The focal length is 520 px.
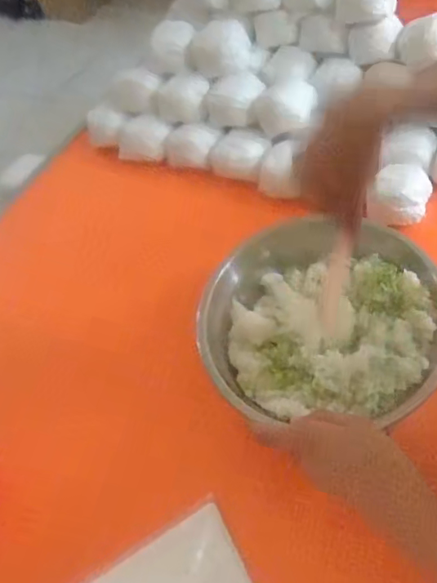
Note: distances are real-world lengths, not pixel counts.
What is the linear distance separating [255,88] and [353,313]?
1.148 feet

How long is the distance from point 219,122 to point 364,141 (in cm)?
37.3

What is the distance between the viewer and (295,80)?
2.209ft

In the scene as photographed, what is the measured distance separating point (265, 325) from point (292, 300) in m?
0.04

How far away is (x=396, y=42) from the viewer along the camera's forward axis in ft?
2.04

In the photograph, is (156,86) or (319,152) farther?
(156,86)

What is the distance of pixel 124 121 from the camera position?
2.429 ft

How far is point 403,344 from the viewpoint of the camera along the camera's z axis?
45.6 centimetres

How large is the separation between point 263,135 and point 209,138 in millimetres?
76

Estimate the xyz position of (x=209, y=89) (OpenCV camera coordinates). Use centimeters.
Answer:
(-0.9, -27.5, 68.5)

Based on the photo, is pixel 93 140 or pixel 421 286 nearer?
pixel 421 286

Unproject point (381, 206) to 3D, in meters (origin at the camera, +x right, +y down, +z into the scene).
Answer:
(0.189, -0.095, 0.564)

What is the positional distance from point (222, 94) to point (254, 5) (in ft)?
0.47

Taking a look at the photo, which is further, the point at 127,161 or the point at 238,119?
the point at 127,161

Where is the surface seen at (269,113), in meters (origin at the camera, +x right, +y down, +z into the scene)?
(0.070, -0.232, 0.652)

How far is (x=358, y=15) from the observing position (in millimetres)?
613

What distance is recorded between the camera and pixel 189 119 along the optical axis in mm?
719

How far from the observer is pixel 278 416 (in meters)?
0.45

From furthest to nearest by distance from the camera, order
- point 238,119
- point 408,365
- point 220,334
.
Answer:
point 238,119, point 220,334, point 408,365

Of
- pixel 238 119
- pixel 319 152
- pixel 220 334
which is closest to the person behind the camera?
pixel 319 152

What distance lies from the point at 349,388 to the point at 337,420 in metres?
0.05

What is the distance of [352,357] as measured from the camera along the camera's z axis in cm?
44.7

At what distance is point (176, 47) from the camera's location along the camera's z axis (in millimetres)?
688
